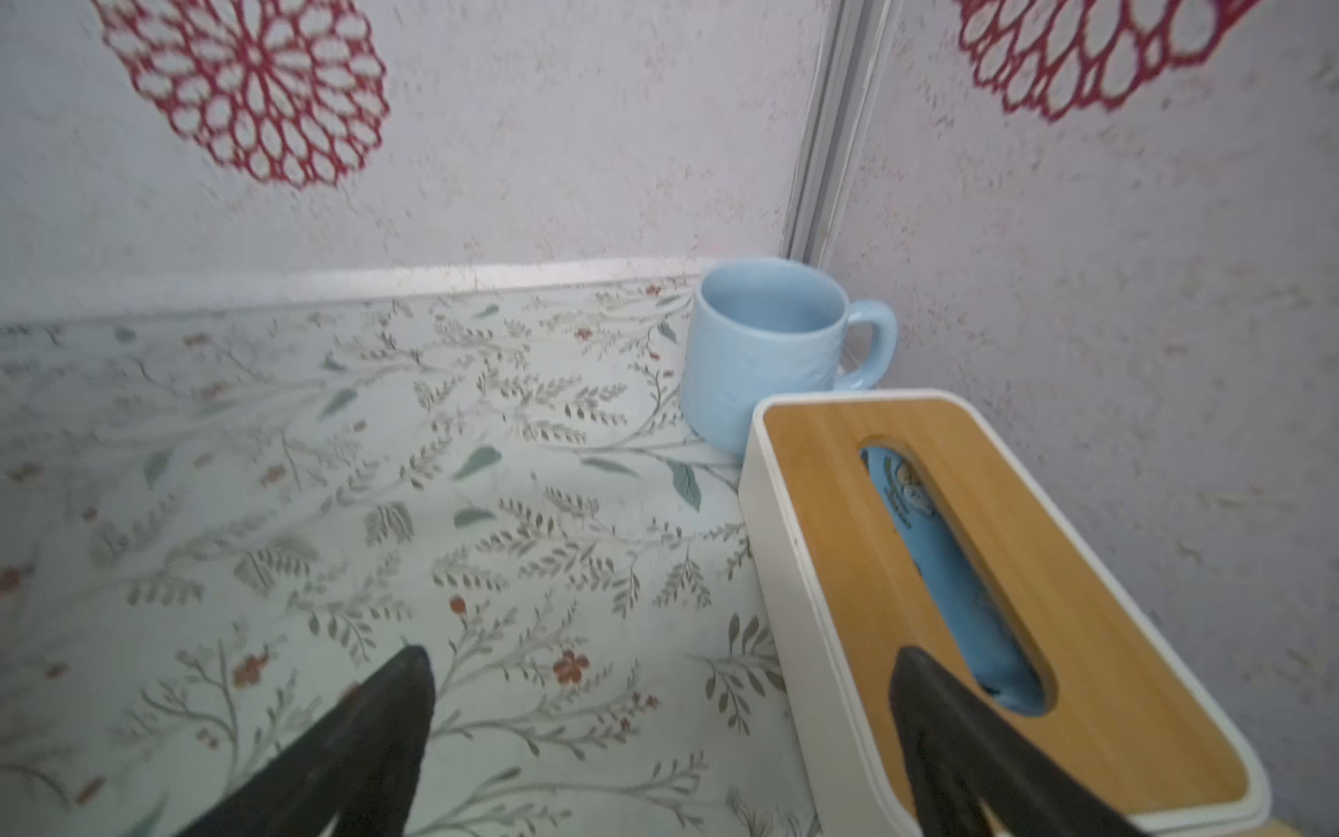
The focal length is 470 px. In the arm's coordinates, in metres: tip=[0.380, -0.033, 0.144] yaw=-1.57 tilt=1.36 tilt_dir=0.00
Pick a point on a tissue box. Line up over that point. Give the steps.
Tissue box: at (833, 507)
Spot straight below the gripper: below the image
Error right in the image: about 0.074 m
Error up in the image: about 0.095 m
Image right, in the arm's axes = (cos(yaw), sin(yaw)) = (cos(-1.57), sin(-1.57)) = (0.001, -1.000)
Image up, in the arm's axes = (-sin(yaw), cos(yaw)) = (1.000, 0.001)
Move = error right * image right + error up * image up = 0.074 * (0.001, -1.000) + 0.095 * (1.000, 0.001) = (0.095, -0.074) m
Goal = tip + move = (0.380, -0.033) + (0.095, -0.074) = (0.475, -0.107) m
Distance to move = sqrt(0.095^2 + (-0.074)^2) = 0.120 m
Lined up before moving (within 0.02 m)? 0.120 >= 0.02, so no
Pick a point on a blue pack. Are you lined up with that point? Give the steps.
Blue pack: at (943, 572)
Spot straight below the gripper: below the image
Error right in the image: about 0.128 m
Error up in the image: about 0.083 m
Image right, in the arm's axes = (cos(yaw), sin(yaw)) = (cos(-1.57), sin(-1.57)) = (0.001, -1.000)
Image up, in the arm's axes = (-sin(yaw), cos(yaw)) = (1.000, 0.001)
Move = error right * image right + error up * image up = 0.128 * (0.001, -1.000) + 0.083 * (1.000, 0.001) = (0.083, -0.128) m
Goal = tip + move = (0.380, -0.033) + (0.083, -0.128) = (0.463, -0.161) m
Distance to move = sqrt(0.083^2 + (-0.128)^2) = 0.153 m
Lined up (within 0.02 m)? 0.153 >= 0.02, so no
